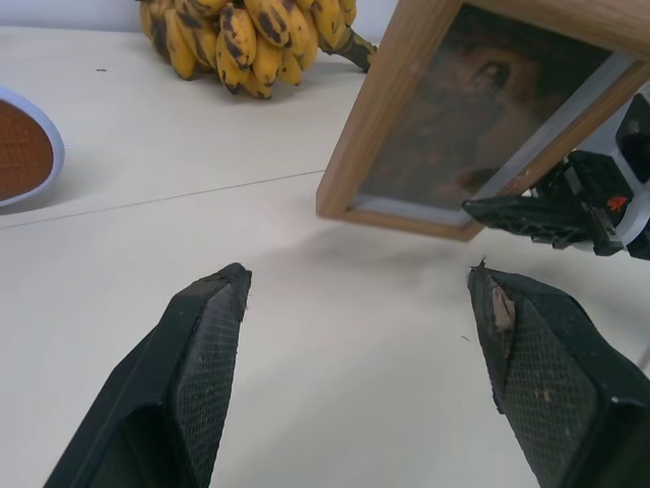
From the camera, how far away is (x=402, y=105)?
206mm

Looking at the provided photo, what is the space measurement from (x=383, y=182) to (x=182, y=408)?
0.219 meters

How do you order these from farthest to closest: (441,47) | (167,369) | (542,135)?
(542,135) > (441,47) > (167,369)

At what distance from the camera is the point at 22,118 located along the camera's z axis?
0.819 feet

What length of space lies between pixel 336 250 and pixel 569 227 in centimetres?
17.0

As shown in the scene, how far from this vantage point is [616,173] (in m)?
0.250

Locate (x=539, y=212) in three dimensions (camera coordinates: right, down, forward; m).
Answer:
(0.137, -0.021, 0.252)

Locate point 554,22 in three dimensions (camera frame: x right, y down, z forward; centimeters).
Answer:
(9.6, -9.4, 16.3)

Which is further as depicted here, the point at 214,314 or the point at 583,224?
the point at 583,224

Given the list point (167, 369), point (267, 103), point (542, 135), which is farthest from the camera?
point (267, 103)

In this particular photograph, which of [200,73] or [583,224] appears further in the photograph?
[200,73]

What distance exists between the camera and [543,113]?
0.721 feet

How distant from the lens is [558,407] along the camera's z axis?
0.214 ft

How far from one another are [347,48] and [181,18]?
0.263 meters

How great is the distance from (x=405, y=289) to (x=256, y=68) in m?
0.313

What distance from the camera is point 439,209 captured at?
291 millimetres

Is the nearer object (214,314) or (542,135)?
(214,314)

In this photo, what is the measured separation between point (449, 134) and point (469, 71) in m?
0.044

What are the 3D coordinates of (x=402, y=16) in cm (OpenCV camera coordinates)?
(3.4, -10.1, 17.3)

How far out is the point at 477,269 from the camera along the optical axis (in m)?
0.103

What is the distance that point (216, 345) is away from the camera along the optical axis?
7.9cm

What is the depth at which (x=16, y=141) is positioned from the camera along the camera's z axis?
0.835 feet
